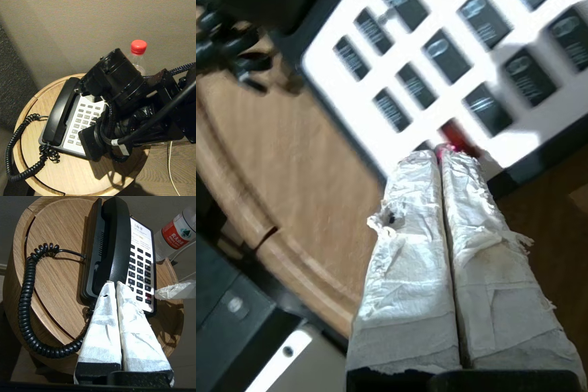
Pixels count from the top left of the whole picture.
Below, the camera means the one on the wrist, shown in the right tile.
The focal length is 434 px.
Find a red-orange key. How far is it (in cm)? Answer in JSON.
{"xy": [453, 137], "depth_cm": 13.7}
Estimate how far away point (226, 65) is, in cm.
16.8
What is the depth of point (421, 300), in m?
0.079
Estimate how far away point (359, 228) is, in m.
0.205
